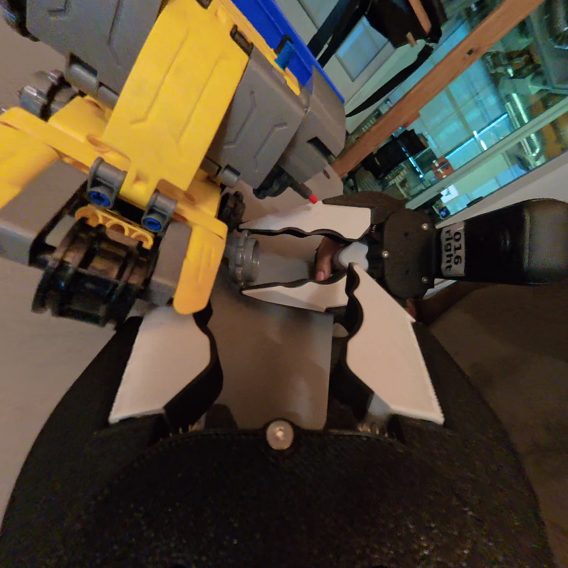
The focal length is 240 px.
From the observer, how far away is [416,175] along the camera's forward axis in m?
4.235

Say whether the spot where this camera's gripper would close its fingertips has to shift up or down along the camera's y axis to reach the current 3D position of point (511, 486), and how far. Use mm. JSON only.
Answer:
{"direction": "down", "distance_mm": 55}

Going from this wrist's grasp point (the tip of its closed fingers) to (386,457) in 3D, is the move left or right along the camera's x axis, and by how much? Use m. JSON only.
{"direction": "right", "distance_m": 0.021}

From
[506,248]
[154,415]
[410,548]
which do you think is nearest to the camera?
[410,548]

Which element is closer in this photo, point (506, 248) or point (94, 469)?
point (94, 469)

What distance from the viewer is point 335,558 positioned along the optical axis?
3.7 centimetres

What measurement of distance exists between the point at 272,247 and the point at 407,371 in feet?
0.662

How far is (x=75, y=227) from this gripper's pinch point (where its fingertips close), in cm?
10.5

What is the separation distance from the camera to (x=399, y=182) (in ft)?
13.640

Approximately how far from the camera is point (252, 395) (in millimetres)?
158

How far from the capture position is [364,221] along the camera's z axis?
185 mm

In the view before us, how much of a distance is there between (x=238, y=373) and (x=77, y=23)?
0.531 ft

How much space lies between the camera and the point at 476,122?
430.4cm

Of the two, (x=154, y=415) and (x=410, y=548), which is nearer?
(x=410, y=548)

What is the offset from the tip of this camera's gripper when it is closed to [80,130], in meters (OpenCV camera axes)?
(-0.062, -0.032, -0.081)

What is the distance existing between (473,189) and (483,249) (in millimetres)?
4983

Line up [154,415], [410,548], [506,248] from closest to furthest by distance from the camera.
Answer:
[410,548], [154,415], [506,248]

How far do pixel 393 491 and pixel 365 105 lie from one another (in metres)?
1.706

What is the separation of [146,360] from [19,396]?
65 mm

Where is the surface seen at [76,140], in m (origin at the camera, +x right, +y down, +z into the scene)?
(-0.061, -0.042, 0.070)

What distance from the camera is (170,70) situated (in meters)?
0.067

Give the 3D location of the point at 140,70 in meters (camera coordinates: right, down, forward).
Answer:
(-0.039, -0.058, 0.064)

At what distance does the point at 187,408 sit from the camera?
0.209ft

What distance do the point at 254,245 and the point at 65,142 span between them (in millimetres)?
101

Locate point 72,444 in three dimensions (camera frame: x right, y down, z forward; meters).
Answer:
(-0.047, 0.036, 0.054)

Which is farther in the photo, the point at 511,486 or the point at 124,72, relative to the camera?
the point at 124,72

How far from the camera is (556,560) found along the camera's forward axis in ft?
0.437
